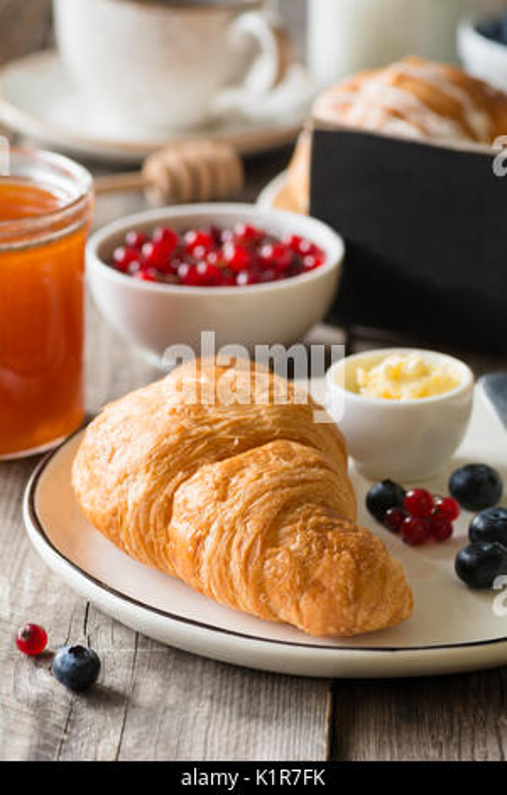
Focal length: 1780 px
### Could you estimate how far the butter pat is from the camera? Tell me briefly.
70.1 cm from the camera.

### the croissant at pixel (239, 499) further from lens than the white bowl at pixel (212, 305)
no

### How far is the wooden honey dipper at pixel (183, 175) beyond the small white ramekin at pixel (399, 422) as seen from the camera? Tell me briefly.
Something like 26.4 cm.

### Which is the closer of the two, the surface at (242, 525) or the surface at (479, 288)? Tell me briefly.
The surface at (242, 525) is in front.

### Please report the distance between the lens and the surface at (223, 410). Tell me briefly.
The camera is 64.2 cm from the surface at (223, 410).

